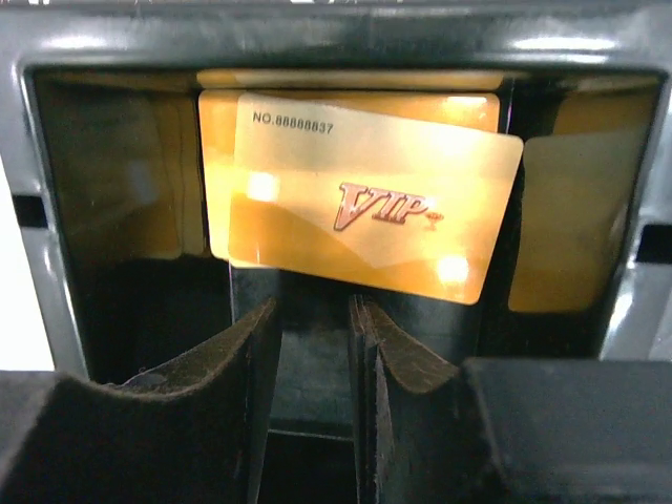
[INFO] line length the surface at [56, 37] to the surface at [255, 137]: 2.4 inches
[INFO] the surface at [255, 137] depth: 4.8 inches
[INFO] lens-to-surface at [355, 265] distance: 5.2 inches
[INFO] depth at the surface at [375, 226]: 5.0 inches
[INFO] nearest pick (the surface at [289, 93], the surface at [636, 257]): the surface at [636, 257]
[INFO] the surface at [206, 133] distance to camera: 4.9 inches
